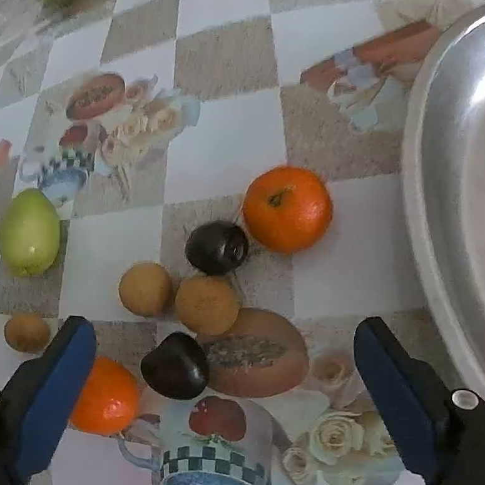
Does moving the dark plum rightward, as the camera sees it, eat into the gap between it and the orange at [287, 208]?
=> Yes.
Is it untrue that the dark plum is not left of the orange at [287, 208]?
=> Yes.
If this photo were turned upside down, which would then appear higher in it: the dark plum or the orange at [287, 208]?
=> The dark plum.
